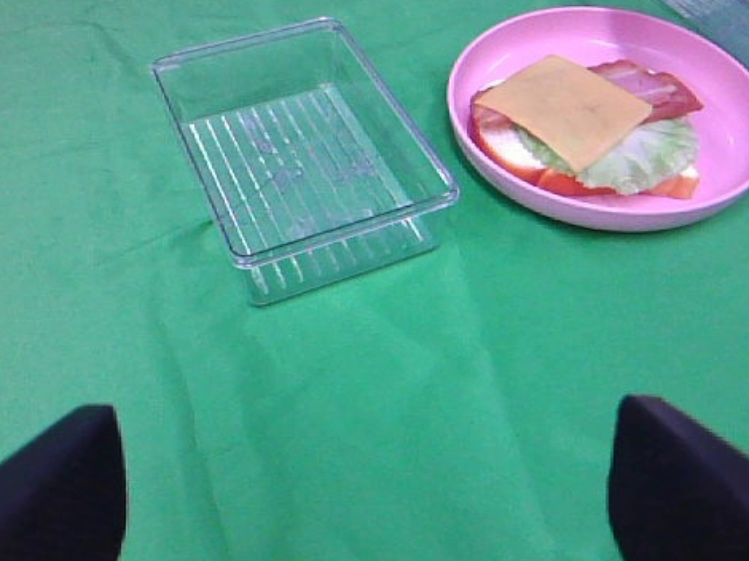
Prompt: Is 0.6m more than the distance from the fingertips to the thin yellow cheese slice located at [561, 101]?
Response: Yes.

